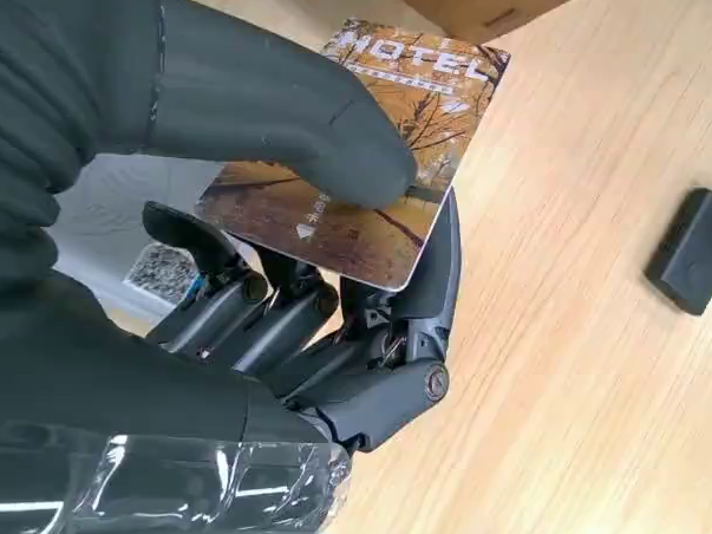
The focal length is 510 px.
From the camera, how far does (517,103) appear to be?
0.890ft

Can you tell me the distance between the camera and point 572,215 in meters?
0.29

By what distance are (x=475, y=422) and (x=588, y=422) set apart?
0.287 ft

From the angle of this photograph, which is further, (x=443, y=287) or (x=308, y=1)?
(x=308, y=1)

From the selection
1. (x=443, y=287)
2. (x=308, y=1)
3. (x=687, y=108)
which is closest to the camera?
(x=443, y=287)

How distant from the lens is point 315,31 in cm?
23.4

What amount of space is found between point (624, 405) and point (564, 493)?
70 mm

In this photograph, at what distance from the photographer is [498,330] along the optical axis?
0.939ft

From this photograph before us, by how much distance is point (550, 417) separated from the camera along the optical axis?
12.09 inches

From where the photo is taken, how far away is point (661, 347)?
12.99 inches

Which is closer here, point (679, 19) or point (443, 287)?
point (443, 287)

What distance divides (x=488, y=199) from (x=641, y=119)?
0.392ft

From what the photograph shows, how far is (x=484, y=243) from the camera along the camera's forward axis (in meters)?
0.28

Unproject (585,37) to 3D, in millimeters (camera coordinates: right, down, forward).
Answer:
(131, -131, 278)

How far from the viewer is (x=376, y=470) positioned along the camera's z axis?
0.27m

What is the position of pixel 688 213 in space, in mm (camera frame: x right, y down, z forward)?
(215, -35, 309)

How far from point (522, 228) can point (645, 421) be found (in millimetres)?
173

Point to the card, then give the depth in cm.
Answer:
[373,240], 12.0 cm
